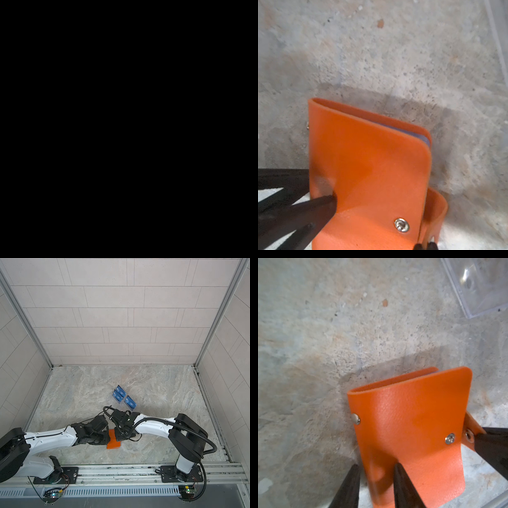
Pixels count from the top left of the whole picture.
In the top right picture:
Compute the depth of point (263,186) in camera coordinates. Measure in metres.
0.118 m
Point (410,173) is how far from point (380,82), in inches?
1.9 in
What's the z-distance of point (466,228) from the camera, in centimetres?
9.9 cm
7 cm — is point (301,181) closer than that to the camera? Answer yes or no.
no
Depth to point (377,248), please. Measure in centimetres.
11.0 cm
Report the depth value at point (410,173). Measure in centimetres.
8.9 cm
